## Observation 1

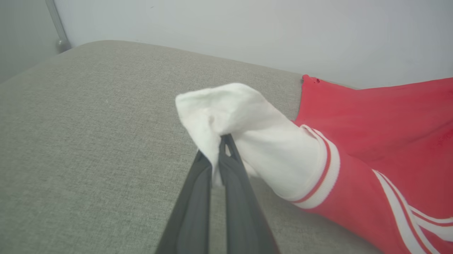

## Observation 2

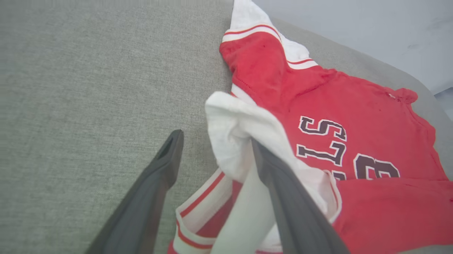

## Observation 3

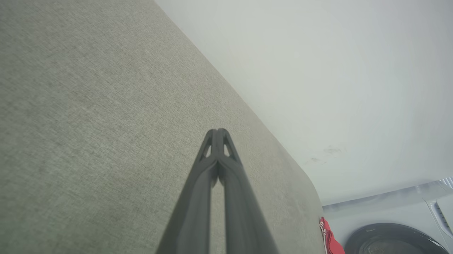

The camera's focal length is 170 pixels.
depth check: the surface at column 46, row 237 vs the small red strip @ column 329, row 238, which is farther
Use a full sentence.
Ranking the surface at column 46, row 237 and the small red strip @ column 329, row 238 by depth, the farther comes out as the small red strip @ column 329, row 238.

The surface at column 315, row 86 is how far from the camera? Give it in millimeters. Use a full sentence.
The depth at the surface at column 315, row 86 is 653 mm.

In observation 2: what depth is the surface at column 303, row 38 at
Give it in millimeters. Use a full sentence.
The camera sees the surface at column 303, row 38 at a depth of 324 mm.

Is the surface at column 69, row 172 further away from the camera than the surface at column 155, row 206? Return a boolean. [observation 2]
true

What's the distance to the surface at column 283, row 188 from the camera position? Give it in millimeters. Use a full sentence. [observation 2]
Measured from the camera, the surface at column 283, row 188 is 68 mm away.

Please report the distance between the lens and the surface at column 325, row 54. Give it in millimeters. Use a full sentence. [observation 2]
Seen from the camera, the surface at column 325, row 54 lies at a depth of 315 mm.

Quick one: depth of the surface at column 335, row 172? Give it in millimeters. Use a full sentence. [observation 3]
The depth at the surface at column 335, row 172 is 934 mm.

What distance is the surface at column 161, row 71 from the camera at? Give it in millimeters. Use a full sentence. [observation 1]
The distance between the lens and the surface at column 161, row 71 is 314 mm.

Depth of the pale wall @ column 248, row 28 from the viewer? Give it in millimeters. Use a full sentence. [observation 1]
The distance between the lens and the pale wall @ column 248, row 28 is 553 mm.

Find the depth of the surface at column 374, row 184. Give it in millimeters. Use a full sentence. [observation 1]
The surface at column 374, row 184 has a depth from the camera of 135 mm.

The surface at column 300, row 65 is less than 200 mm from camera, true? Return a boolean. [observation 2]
false

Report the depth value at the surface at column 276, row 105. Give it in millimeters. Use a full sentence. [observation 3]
From the look of it, the surface at column 276, row 105 is 723 mm from the camera.

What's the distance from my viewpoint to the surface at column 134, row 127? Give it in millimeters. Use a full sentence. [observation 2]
The distance from the camera to the surface at column 134, row 127 is 144 mm.

